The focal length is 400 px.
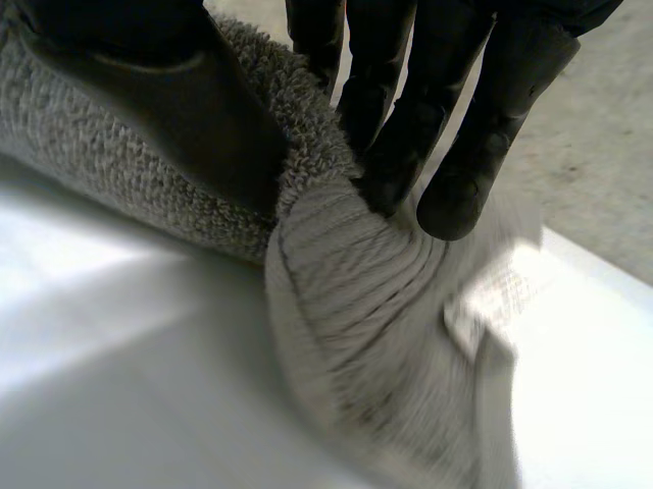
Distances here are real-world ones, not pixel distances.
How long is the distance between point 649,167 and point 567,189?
0.08 metres

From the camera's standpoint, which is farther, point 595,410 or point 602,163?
point 602,163

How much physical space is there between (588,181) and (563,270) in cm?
16.0

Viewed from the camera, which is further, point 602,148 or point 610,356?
point 602,148

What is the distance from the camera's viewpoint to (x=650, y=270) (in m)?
0.48

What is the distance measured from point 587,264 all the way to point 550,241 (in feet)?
0.15

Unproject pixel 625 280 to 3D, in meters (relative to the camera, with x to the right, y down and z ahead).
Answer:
(0.344, 0.045, 0.451)

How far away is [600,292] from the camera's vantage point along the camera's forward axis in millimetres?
387

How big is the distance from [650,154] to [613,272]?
142mm

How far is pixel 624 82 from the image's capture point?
457 millimetres

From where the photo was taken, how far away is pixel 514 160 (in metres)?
0.53

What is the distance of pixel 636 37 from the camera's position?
445 millimetres

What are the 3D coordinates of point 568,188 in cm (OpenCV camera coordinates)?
(31.1, -6.6, 50.5)

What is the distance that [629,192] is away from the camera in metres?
0.47

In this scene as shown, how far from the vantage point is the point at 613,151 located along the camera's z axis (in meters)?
0.47

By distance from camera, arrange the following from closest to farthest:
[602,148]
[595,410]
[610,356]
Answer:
[595,410], [610,356], [602,148]

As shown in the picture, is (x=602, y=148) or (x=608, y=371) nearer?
(x=608, y=371)

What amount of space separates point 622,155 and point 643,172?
0.03 metres

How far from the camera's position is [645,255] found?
1.569ft

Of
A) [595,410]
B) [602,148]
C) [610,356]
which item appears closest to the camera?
[595,410]

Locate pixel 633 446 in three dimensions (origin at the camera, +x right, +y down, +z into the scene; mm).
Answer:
(172, 114, 221)

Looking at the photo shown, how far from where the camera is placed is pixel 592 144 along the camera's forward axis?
48.4 cm

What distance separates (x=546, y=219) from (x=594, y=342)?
26.1 centimetres
